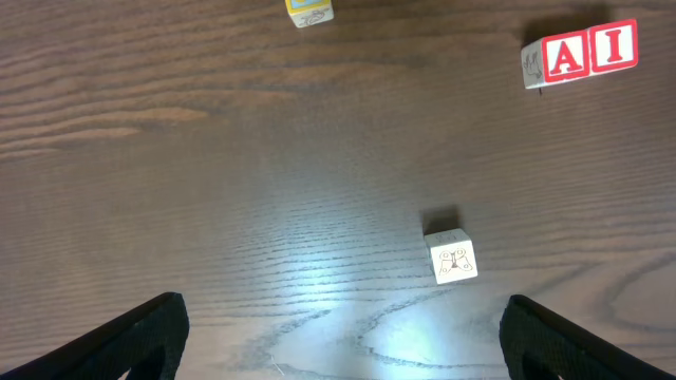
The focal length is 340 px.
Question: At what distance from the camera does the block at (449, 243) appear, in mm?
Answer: 247mm

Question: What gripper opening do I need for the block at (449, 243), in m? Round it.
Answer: 0.03m

